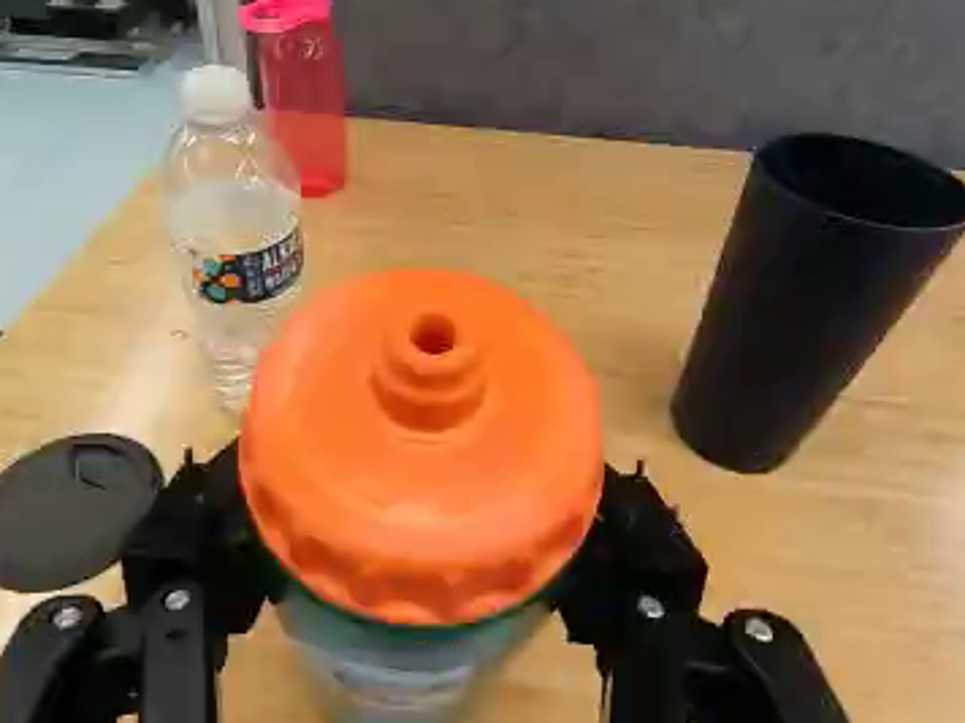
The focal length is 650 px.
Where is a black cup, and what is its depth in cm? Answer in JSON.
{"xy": [814, 299], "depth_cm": 27.5}
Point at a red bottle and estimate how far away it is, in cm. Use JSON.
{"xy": [299, 82], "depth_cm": 50.4}
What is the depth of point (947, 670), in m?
0.282
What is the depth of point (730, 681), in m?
0.113
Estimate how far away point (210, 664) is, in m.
0.112
